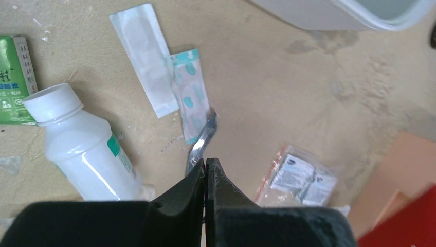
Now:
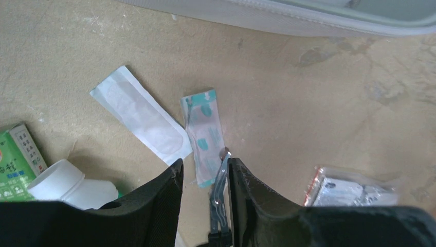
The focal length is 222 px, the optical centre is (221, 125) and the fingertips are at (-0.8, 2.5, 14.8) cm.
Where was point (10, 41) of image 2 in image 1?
out of view
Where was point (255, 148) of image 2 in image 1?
[238, 116]
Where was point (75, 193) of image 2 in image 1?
[70, 119]
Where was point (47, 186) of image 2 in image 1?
[46, 103]
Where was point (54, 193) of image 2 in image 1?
[50, 112]
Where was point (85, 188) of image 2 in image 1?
[82, 116]
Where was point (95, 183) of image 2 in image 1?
[91, 117]
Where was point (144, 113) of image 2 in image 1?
[152, 56]
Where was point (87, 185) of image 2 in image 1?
[84, 115]
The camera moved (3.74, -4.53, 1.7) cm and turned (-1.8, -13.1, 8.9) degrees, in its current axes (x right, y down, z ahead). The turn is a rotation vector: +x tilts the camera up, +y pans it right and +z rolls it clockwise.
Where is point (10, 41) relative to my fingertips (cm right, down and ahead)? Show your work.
Match in image 1: out of view, so can't triangulate
Depth: about 14.0 cm
Right of the camera: about -13.5 cm
Down from the camera: about -5.4 cm
Offset = (right, down, depth) - fingertips = (-13.5, -5.4, 14.0) - (-0.8, 2.5, 14.8) = (-12.7, -7.9, -0.8) cm
Between the fingers? no
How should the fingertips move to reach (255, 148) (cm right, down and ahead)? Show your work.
Match in image 1: (238, 116)
Lens distortion: small
Corrected for the turn = (238, 116) rotated by (1.8, 13.1, -8.9) degrees = (289, 102)
Shift in y = 102 - 148 = -46 px
Pixels from centre = 102 - 125 = -23 px
Depth = (focal length * move down - pixels from centre * move ahead) / shift = (222 * (-4.53) - (-23) * 1.7) / (-46) = (-1005.66 - (-39.1)) / (-46) = -966.56 / (-46) = 21.0 cm
Right of the camera = (x - centre x) * depth / focal length = (255 - 221) * 21.0 / 222 = 3.2 cm
Down from the camera = (y - centre y) * depth / focal length = (148 - 125) * 21.0 / 222 = 2.2 cm
Offset = (right, down, depth) - fingertips = (3.2, 2.2, 21.0) - (-0.8, 2.5, 14.8) = (4.0, -0.3, 6.2) cm
Between the fingers? no
